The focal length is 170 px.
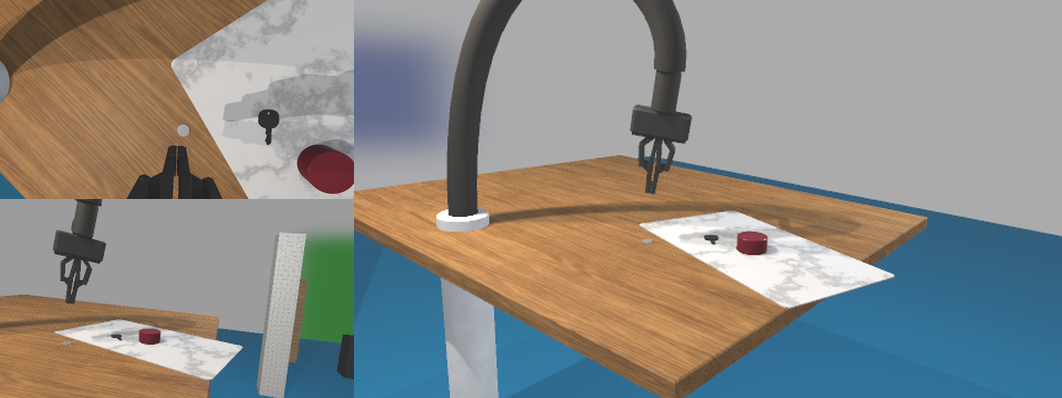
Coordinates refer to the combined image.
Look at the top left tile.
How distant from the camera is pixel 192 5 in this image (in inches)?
9.59

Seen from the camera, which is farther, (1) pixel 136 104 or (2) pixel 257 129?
(1) pixel 136 104

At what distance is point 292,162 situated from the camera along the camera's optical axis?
239 mm

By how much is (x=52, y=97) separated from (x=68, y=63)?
63 millimetres

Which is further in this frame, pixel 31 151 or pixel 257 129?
pixel 31 151

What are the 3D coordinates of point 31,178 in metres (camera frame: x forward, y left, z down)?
(0.307, 0.259, 0.141)

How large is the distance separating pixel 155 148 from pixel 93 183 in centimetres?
12.6

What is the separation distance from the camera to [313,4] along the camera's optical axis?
22.0cm

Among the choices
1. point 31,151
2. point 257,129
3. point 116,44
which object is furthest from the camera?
point 31,151

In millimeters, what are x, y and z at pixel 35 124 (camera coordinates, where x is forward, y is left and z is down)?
(296, 243, 42)

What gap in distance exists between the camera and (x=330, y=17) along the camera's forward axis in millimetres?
219

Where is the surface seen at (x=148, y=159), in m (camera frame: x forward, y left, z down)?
(0.272, 0.045, 0.095)

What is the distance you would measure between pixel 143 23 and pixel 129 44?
0.122 feet

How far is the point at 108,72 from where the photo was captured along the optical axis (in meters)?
0.27

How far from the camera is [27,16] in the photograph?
28.2 centimetres

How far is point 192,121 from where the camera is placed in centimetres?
25.7

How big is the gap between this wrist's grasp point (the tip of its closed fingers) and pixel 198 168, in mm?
111

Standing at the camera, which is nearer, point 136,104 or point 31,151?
point 136,104

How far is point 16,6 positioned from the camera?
0.28 m

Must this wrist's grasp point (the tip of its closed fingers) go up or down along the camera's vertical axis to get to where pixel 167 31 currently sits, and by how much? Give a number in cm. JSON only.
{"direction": "up", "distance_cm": 15.3}

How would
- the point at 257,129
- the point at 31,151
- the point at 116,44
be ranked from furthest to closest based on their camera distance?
the point at 31,151 > the point at 116,44 > the point at 257,129

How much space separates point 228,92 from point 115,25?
195mm

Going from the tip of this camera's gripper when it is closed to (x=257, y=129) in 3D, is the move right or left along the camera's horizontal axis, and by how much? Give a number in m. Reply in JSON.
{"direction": "right", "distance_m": 0.114}

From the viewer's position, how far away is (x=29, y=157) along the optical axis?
0.30 metres

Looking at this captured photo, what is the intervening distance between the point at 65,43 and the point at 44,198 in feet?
0.90

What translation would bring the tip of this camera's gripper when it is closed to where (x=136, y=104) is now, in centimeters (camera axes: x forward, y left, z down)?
(10.0, 6.2, -4.7)

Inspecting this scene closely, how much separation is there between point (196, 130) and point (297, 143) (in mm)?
139
